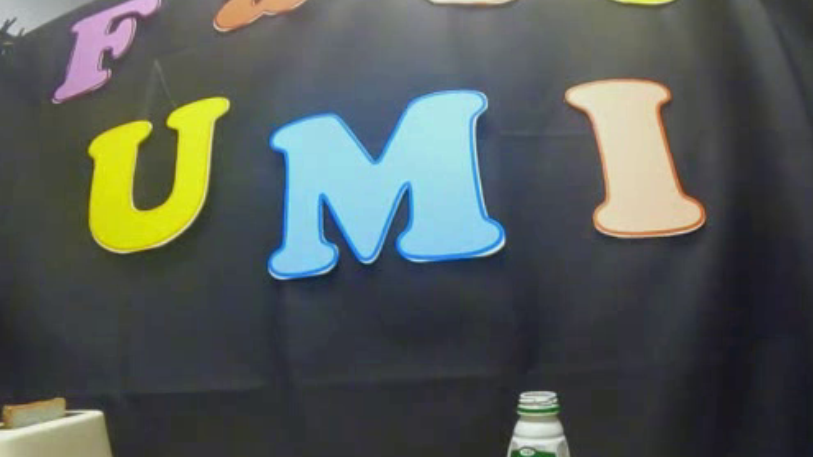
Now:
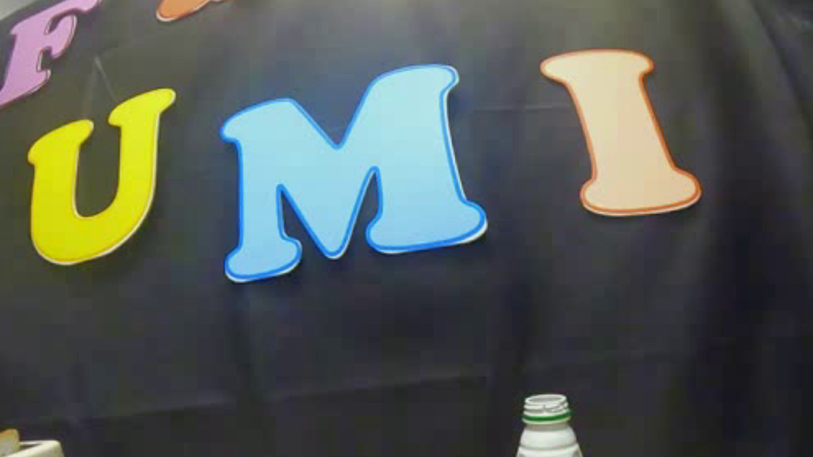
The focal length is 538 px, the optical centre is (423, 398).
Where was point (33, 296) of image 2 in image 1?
[86, 280]
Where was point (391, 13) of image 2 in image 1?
[431, 37]
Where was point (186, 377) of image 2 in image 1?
[224, 362]
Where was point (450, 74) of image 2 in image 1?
[481, 99]
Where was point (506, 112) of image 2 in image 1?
[531, 137]
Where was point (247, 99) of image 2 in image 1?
[295, 112]
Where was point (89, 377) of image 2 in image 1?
[134, 357]
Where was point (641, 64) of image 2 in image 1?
[659, 94]
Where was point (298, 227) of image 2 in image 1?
[336, 233]
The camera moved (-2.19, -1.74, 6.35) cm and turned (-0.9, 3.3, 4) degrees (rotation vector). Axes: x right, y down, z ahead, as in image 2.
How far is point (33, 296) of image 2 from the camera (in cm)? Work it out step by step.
In image 1: (86, 280)
Lens distortion: too large to triangulate
Depth by eye ~ 66.3 cm
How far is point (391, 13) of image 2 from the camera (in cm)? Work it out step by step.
In image 1: (431, 37)
Lens distortion: too large to triangulate
Depth by eye ~ 56.7 cm
